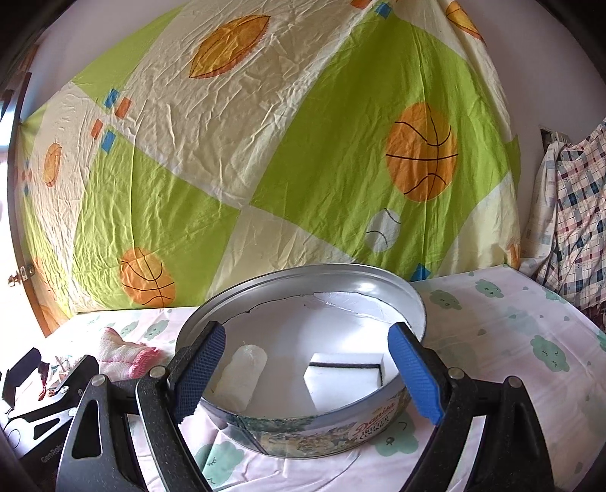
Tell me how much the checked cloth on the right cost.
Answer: Can't tell from a photo.
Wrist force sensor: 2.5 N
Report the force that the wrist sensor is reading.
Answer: The wrist sensor is reading 2.5 N.
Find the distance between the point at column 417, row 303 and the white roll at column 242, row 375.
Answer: 188 mm
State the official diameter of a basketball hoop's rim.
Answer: 18 inches (about 46 cm)
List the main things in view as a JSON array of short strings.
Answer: ["round metal tin", "white block with a dark stripe", "white rounded object", "green and cream cloth with sports balls", "white cloth with green cloud shapes", "checked cloth", "pink and white fabric item", "black gripper with blue pads"]
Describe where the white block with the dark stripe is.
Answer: It is inside the round metal tin, to the right of another white object.
